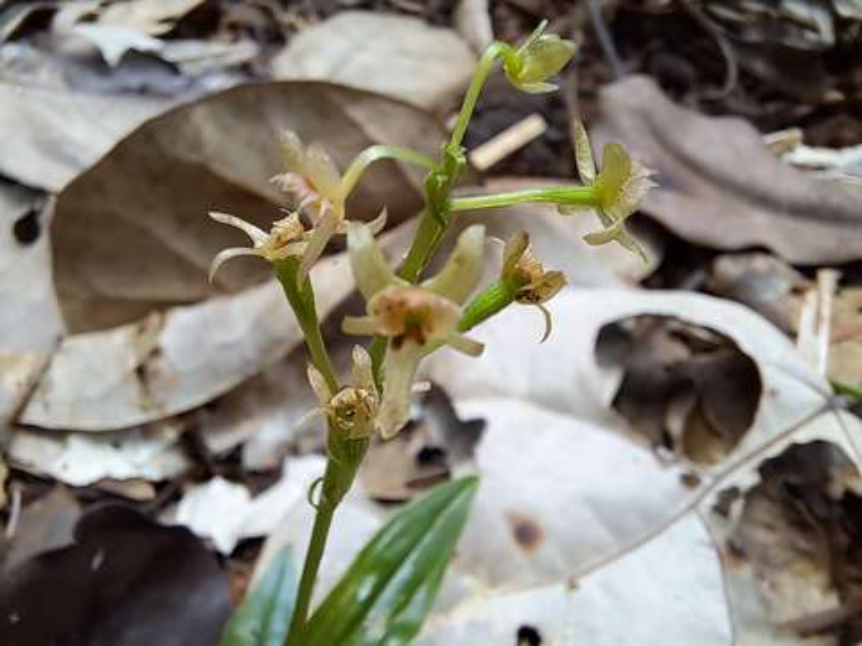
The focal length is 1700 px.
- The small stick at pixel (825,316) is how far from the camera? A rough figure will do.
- about 31cm
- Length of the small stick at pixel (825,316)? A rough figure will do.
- about 2cm
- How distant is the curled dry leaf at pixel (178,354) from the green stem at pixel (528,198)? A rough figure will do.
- about 11cm
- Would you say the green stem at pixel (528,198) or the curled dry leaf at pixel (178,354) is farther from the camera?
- the curled dry leaf
